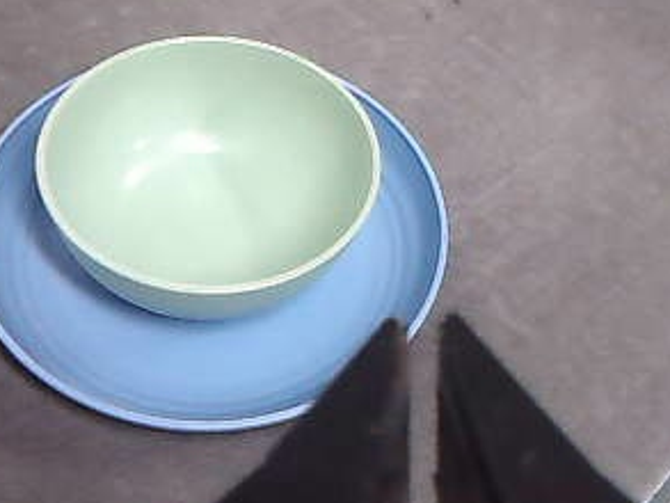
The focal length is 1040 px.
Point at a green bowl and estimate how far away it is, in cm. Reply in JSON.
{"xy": [206, 165], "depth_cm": 48.4}
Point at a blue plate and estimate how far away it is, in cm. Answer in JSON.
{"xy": [140, 366], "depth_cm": 41.4}
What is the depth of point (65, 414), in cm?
39.7
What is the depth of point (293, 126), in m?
0.483
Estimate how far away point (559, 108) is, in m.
0.565
